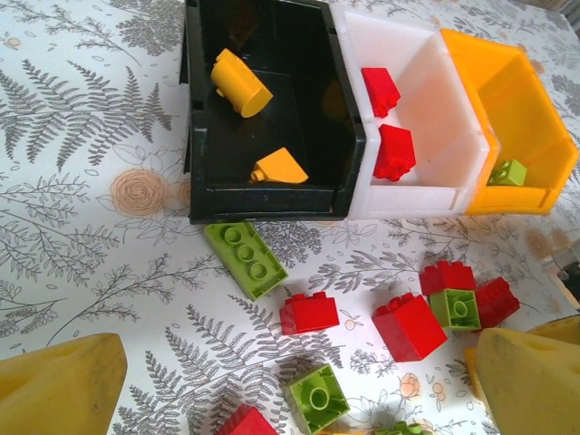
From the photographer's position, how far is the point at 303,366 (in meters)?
0.25

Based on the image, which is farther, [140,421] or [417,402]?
[417,402]

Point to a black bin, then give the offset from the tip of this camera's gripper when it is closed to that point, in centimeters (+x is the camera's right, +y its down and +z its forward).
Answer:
(273,202), offset (-1.6, -4.5, 15.9)

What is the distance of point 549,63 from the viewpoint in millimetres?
570

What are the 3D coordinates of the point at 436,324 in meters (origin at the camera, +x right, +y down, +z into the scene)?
(0.108, 0.080, 0.264)

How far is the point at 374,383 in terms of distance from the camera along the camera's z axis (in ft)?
0.86

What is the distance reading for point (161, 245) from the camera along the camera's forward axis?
252mm

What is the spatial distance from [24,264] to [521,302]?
16.39 inches

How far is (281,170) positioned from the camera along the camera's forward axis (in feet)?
0.88

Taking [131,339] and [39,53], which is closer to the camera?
[131,339]

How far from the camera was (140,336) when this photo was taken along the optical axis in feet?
0.74

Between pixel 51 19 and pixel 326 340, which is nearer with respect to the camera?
pixel 326 340

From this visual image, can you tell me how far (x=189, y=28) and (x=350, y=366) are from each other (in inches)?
10.45

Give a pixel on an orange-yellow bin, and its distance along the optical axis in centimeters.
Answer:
[544, 136], 36.0 centimeters

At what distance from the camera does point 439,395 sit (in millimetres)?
277

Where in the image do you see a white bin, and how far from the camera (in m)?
(408, 198), 0.294 m

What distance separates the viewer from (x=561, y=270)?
220mm

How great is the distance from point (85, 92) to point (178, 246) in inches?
5.79

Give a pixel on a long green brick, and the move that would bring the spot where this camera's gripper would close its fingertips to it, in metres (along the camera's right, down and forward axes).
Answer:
[246, 258], offset (-0.036, -0.004, 0.167)

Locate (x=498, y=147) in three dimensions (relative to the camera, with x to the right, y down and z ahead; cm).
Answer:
(17.4, -6.0, 29.7)

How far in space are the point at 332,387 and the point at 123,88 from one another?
283 millimetres
